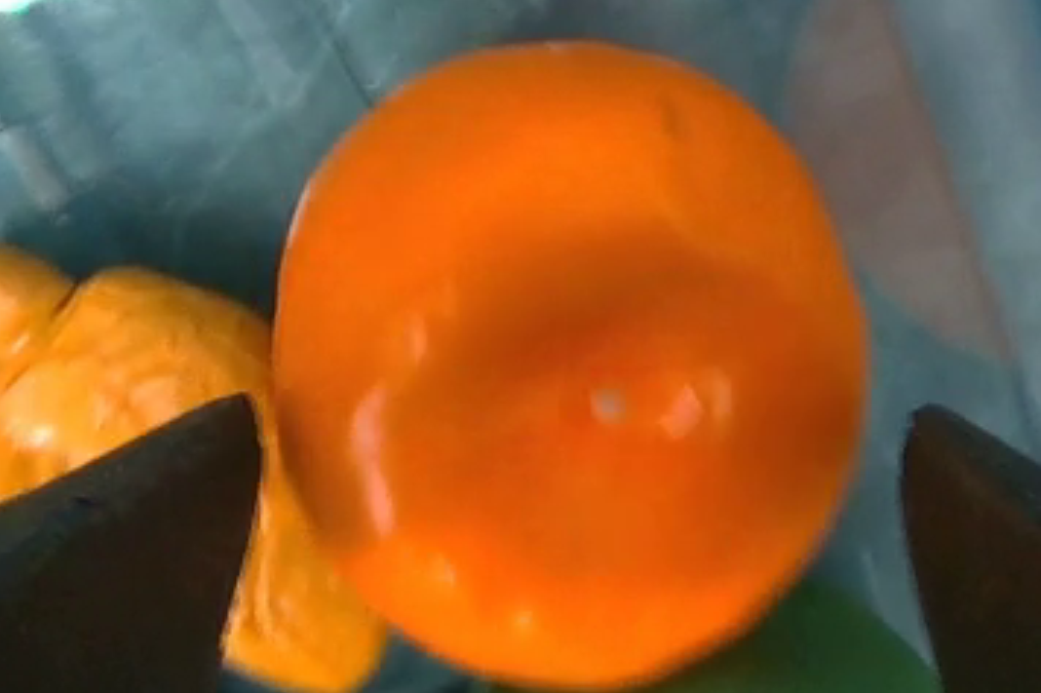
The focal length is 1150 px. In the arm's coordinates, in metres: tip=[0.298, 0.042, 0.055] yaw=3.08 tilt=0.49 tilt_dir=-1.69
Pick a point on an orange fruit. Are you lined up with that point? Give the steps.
Orange fruit: pixel (574, 361)
Spot straight below the gripper: (571, 431)
Gap right in the picture ≈ 0.000 m
Gap up in the picture ≈ 0.016 m
Picture right, in the arm's axes = (cos(yaw), sin(yaw)) = (cos(3.08), sin(3.08)) = (-0.998, 0.062)
Picture up, in the arm's axes = (-sin(yaw), cos(yaw)) = (-0.062, -0.998)
Move = gap right × picture right + gap up × picture up = 0.000 × (-0.998, 0.062) + 0.016 × (-0.062, -0.998) = (-0.001, -0.016) m
Target = tip + move = (0.298, 0.042) + (-0.001, -0.016) = (0.297, 0.026) m
Distance to move = √((-0.001)² + (-0.016)²) = 0.016 m
Lined up (within 0.02 m)? 0.016 < 0.02, so yes
